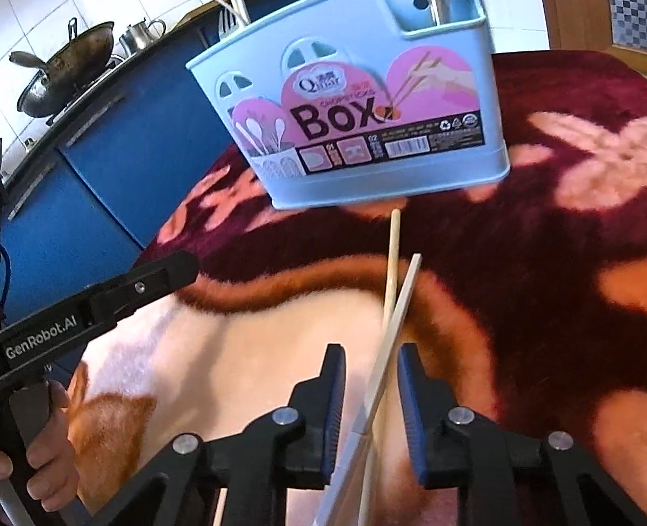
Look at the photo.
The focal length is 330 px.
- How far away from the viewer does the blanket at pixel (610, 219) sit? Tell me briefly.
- 4.9 inches or so.
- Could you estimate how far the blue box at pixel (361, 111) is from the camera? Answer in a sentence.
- It's about 7.0 inches away.
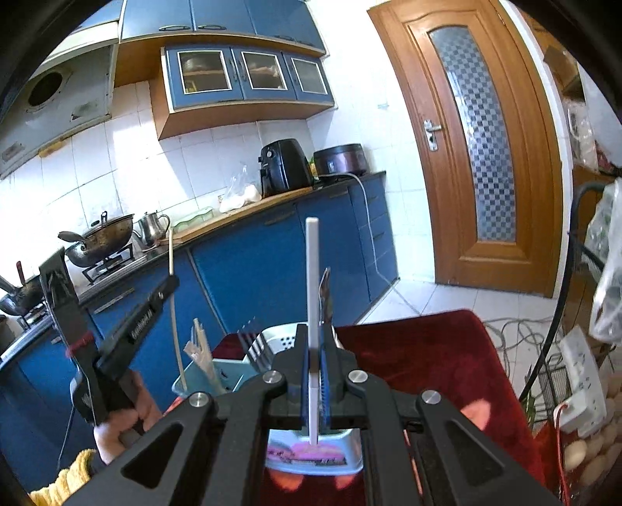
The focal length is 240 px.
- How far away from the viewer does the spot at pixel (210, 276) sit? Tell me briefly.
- 28.4 inches or so.
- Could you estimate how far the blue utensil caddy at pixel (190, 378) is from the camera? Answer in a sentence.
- It's about 9.2 inches away.
